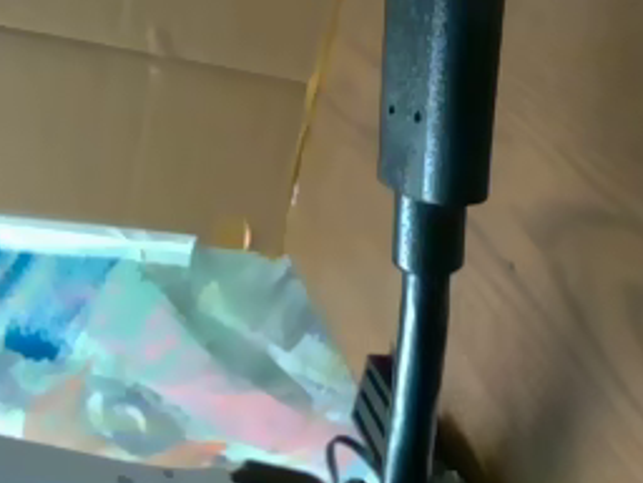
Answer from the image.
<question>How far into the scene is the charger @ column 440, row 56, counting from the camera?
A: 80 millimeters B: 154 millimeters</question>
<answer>A</answer>
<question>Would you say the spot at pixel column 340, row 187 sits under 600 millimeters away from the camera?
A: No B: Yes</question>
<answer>A</answer>
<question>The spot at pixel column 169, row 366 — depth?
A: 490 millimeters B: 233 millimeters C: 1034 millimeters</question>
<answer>C</answer>
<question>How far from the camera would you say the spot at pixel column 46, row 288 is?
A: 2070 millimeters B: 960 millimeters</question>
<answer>B</answer>
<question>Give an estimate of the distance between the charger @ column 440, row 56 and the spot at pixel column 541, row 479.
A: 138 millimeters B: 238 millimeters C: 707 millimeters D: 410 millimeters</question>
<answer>D</answer>
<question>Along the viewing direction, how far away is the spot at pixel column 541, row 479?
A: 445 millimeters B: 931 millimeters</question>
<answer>A</answer>
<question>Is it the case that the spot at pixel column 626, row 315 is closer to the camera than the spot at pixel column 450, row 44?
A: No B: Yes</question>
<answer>A</answer>
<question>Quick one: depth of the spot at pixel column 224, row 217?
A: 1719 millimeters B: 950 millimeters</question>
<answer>B</answer>
